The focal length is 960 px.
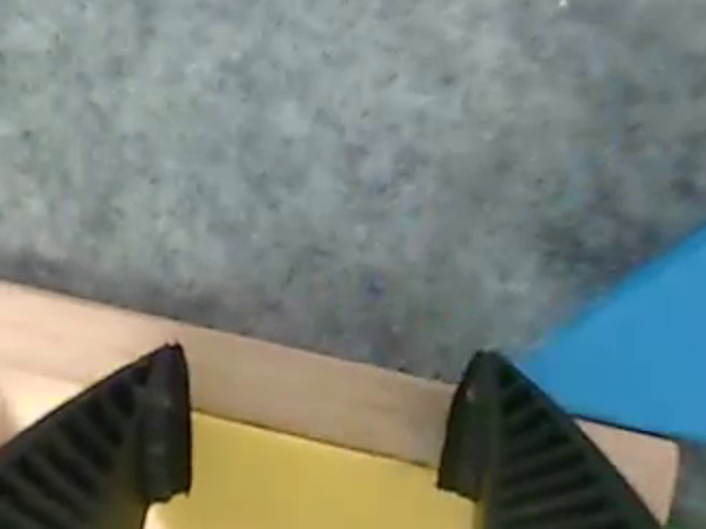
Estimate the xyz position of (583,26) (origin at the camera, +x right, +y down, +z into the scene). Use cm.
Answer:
(3.2, -3.4, 13.8)

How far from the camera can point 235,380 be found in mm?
128

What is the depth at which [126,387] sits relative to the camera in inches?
4.41

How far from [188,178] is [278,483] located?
0.142ft

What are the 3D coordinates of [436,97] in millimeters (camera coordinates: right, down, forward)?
(12, -23, 136)

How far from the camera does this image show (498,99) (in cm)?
13.7

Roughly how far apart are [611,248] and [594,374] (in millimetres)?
19

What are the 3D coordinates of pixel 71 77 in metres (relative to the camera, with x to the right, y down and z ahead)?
(-0.039, -0.026, 0.128)

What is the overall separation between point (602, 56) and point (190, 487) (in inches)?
3.21

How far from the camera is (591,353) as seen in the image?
0.430 ft

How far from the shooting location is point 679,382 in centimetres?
13.2

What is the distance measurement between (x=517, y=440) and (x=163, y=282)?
5.2 centimetres

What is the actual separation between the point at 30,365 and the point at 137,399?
0.023m

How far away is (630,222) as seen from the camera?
5.53 inches

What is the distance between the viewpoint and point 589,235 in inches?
5.50

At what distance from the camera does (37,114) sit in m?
0.128

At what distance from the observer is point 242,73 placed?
13.2 centimetres

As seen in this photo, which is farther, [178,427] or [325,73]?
[325,73]

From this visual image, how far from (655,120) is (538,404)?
0.050 metres
